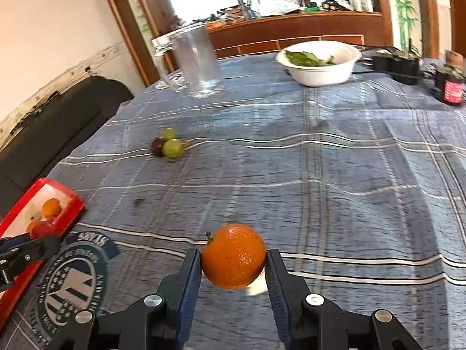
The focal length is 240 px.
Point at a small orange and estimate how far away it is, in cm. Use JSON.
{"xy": [233, 260], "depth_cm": 10.7}
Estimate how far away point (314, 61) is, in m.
0.34
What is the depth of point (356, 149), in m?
0.22
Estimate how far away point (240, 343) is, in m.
0.13
